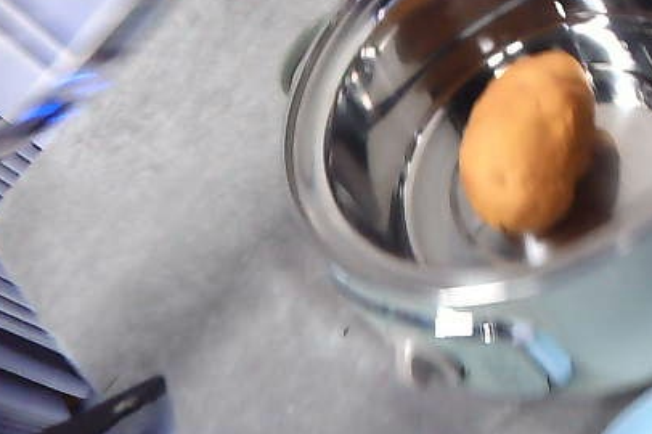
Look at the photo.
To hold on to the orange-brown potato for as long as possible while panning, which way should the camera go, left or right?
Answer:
Right.
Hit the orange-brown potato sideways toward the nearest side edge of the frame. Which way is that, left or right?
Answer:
Right.
